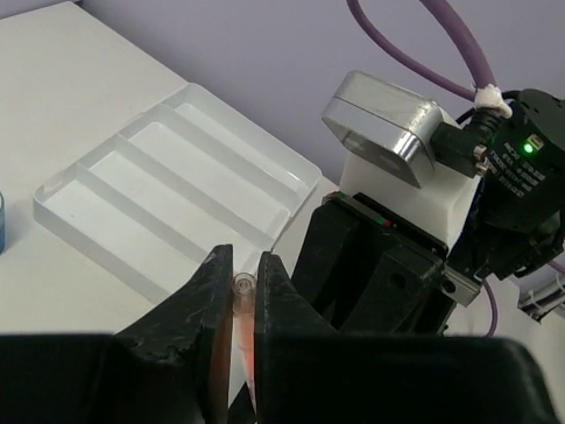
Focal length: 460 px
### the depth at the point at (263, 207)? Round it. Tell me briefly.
Around 69cm.

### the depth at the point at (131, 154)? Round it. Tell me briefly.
Around 64cm.

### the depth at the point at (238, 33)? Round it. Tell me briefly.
Around 77cm.

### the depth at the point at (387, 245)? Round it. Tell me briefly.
Around 20cm.

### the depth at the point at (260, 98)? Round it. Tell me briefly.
Around 82cm.

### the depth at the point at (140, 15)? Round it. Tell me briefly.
Around 83cm.

